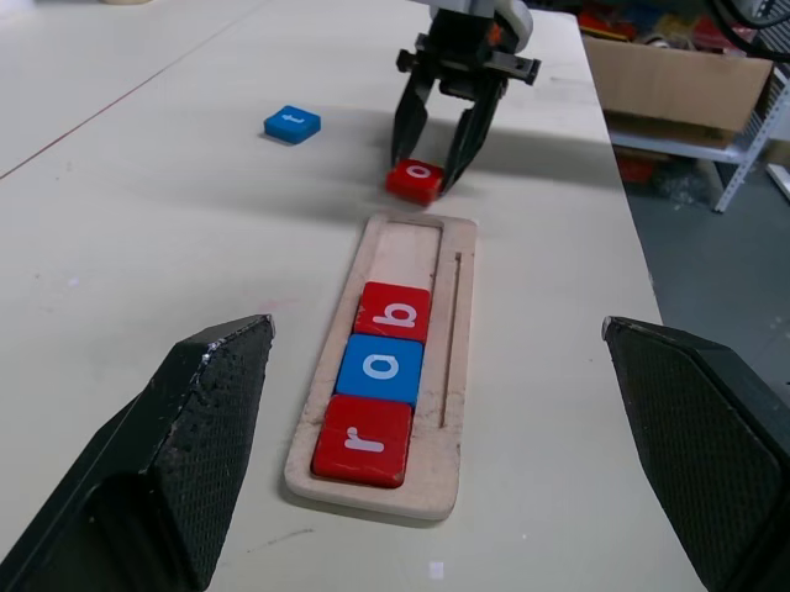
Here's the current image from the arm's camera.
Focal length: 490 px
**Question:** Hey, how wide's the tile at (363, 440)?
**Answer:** I'd put it at 0.031 meters.

